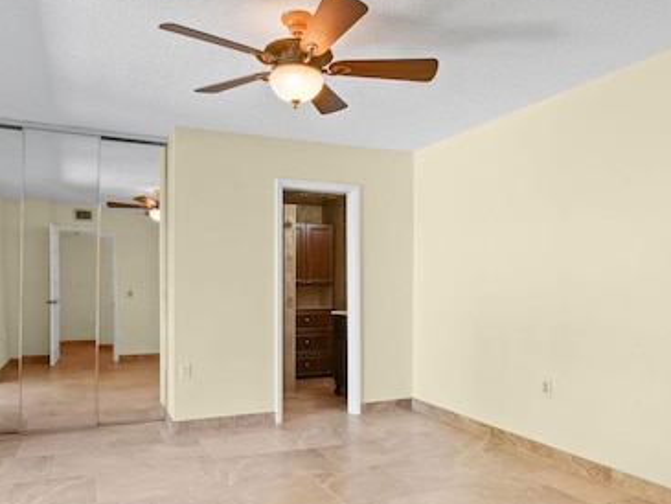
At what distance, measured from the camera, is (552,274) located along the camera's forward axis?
3831 millimetres

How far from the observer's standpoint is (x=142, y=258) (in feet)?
15.7

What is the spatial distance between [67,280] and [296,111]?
8.39ft

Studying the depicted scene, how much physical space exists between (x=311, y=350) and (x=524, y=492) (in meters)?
3.92

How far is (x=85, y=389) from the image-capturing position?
15.1 ft

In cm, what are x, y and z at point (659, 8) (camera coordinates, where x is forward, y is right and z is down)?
(278, 150, -112)

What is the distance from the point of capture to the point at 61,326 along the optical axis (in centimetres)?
461

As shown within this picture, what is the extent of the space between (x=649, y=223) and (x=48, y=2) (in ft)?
11.0

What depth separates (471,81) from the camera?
11.9 ft

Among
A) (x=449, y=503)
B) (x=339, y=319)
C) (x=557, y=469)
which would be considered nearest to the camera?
(x=449, y=503)

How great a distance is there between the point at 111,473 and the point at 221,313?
1.55 metres

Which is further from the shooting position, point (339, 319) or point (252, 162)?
point (339, 319)

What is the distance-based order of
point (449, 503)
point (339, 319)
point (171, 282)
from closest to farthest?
point (449, 503)
point (171, 282)
point (339, 319)

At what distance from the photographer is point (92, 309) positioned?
4.65m

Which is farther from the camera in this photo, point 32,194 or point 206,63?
point 32,194

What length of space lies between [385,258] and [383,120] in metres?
1.35

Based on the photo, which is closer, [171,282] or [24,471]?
[24,471]

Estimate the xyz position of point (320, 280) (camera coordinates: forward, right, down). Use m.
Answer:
(7.07, -0.22, 0.40)

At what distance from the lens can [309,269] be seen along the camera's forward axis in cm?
703

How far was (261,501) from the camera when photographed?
113 inches

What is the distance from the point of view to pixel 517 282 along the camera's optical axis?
410 centimetres

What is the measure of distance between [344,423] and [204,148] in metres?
2.61

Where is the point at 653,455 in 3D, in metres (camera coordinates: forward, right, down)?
(3.10, 1.79, 1.16)
